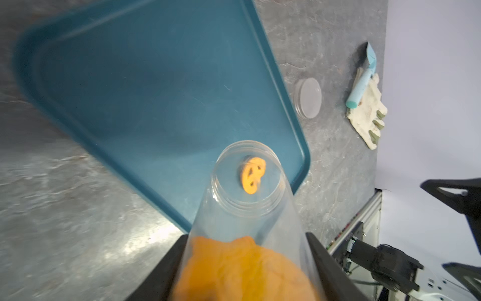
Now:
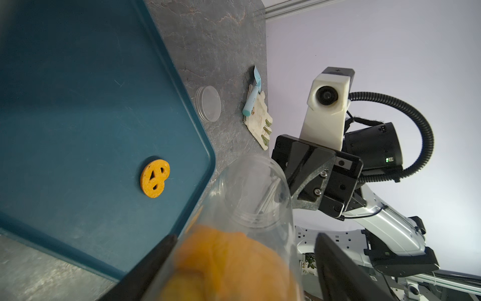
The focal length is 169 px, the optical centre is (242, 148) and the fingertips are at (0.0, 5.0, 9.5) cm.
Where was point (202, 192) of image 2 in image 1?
[293, 193]
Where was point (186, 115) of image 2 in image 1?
[283, 112]
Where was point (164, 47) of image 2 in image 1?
[267, 44]
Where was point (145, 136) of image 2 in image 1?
[246, 134]
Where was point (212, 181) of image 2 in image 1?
[304, 184]
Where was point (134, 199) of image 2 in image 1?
[234, 192]
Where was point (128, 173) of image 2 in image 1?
[231, 168]
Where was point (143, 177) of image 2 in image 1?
[242, 173]
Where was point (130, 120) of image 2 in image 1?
[234, 121]
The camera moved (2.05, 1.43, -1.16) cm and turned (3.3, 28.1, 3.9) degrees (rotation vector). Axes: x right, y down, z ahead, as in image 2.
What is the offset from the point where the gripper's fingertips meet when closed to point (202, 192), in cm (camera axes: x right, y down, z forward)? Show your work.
In image 1: (293, 193)
Lens distortion: small
Without the rotation = (293, 193) rotated by (-3.3, -28.1, -3.9) degrees = (212, 202)
Shift in x = 212 − 202 = 10 px
Pixels from centre = 212 − 242 = -30 px
Depth = (focal length × move right − pixels from centre × move ahead) ÷ shift = (169 × 2.05 − (-30) × (-1.16)) ÷ 10 = (346.45 − 34.8) ÷ 10 = 311.65 ÷ 10 = 31.2 cm
Right of the camera ≈ -7.4 cm
Down from the camera ≈ 7.5 cm
Offset = (right, down, depth) − fingertips = (-7.4, 7.5, 31.2) − (0.0, 5.0, 9.5) = (-7.4, 2.5, 21.7) cm
Between the fingers? no
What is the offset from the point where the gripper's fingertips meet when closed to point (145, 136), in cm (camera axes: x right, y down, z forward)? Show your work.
In image 1: (246, 134)
Lens distortion: small
Without the rotation = (246, 134) rotated by (-3.3, -28.1, -3.9) degrees = (156, 146)
Shift in x = 156 − 145 = 11 px
Pixels from centre = 156 − 242 = -86 px
Depth = (focal length × move right − pixels from centre × move ahead) ÷ shift = (169 × 2.05 − (-86) × (-1.16)) ÷ 11 = (346.45 − 99.76) ÷ 11 = 246.69 ÷ 11 = 22.4 cm
Right of the camera = (x − centre x) × depth ÷ focal length = (145 − 242) × 22.4 ÷ 169 = -12.9 cm
Down from the camera = (y − centre y) × depth ÷ focal length = (136 − 148) × 22.4 ÷ 169 = -1.6 cm
Offset = (right, down, depth) − fingertips = (-12.9, -1.6, 22.4) − (0.0, 5.0, 9.5) = (-12.9, -6.6, 12.9) cm
Between the fingers? no
